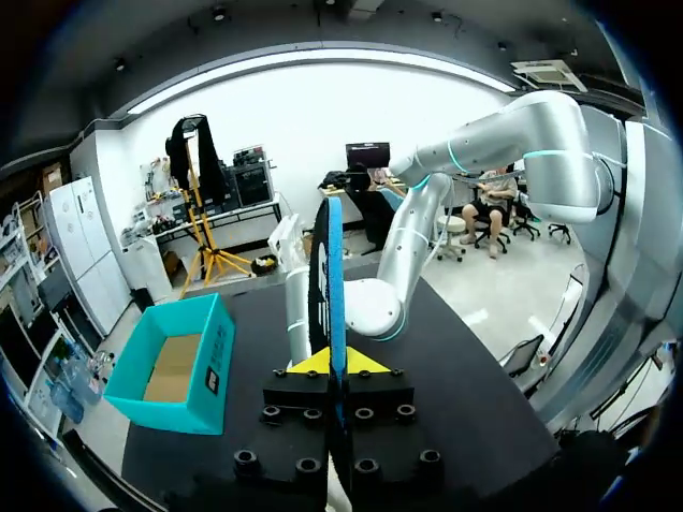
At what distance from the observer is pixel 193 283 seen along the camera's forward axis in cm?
245.8

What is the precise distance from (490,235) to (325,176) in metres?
2.319

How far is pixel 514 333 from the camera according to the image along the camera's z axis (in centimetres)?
129.0

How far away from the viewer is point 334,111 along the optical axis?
2509 mm

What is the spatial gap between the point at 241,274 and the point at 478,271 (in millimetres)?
2658

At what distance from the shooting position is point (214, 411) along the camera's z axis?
337 millimetres

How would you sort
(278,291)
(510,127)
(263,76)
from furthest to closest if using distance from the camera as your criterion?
(263,76) → (278,291) → (510,127)

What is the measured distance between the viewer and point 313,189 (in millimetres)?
2871

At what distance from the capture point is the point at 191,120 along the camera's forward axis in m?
1.455

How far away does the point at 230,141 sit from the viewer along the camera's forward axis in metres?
2.353

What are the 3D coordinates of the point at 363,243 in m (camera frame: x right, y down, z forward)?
(0.278, -0.163, 2.860)

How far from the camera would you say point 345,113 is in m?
2.551

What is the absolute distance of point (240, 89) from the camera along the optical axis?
2096 millimetres

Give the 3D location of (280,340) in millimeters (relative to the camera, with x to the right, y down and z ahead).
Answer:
(-170, 237, 589)

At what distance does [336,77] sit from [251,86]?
1.102 m

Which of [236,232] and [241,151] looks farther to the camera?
[236,232]

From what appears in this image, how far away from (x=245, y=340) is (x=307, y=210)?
253.7cm

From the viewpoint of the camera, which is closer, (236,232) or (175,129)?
(175,129)

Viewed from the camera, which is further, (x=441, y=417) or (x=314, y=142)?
(x=314, y=142)

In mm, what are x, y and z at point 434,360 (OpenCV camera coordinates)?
(225, 250, 475)

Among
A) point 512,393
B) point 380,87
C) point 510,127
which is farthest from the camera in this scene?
point 380,87

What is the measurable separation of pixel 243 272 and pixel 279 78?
248.9cm

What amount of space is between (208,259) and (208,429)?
2.357 meters
